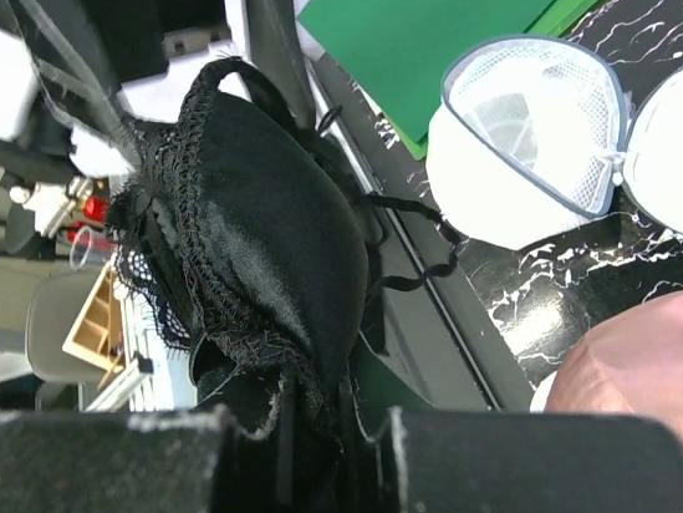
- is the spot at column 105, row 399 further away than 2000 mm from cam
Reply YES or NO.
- NO
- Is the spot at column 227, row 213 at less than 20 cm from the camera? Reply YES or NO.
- YES
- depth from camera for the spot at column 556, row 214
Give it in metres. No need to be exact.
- approx. 0.39 m
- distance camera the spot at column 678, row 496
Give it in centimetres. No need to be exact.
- approx. 3 cm
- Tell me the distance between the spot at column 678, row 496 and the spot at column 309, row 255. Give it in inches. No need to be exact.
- approx. 3 in
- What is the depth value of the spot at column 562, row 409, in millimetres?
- approx. 267 mm
